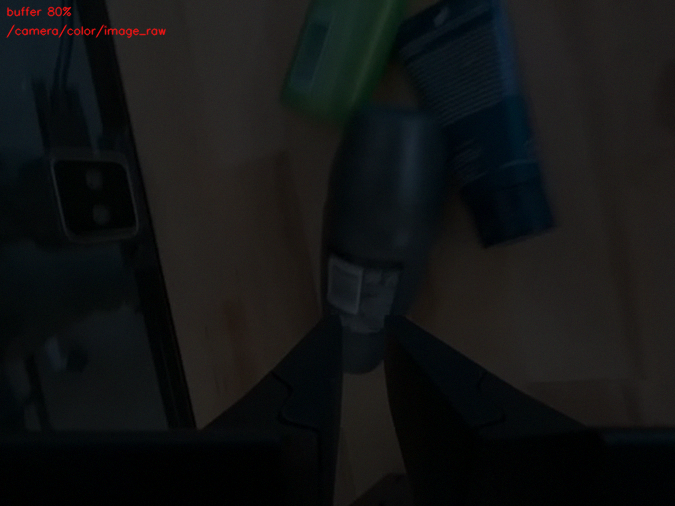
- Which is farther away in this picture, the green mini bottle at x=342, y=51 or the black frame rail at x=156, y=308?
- The black frame rail
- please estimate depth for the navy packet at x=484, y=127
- About 16.5 cm
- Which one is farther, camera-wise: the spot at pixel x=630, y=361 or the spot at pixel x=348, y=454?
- The spot at pixel x=348, y=454
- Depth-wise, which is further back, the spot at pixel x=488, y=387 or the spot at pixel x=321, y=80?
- The spot at pixel x=321, y=80
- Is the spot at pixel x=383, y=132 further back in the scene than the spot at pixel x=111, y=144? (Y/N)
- N
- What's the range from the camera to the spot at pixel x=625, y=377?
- About 17.9 cm
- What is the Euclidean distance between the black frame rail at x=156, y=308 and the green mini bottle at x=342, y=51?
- About 17.7 cm
